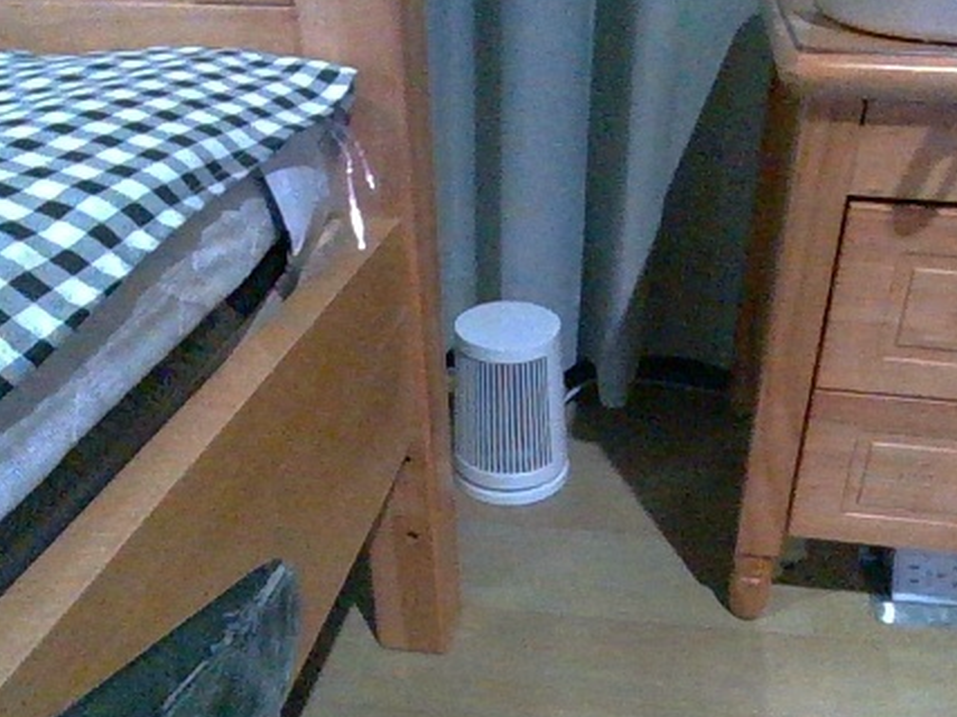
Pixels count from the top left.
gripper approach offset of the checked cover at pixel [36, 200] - 213 mm
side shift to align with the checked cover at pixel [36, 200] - 185 mm left
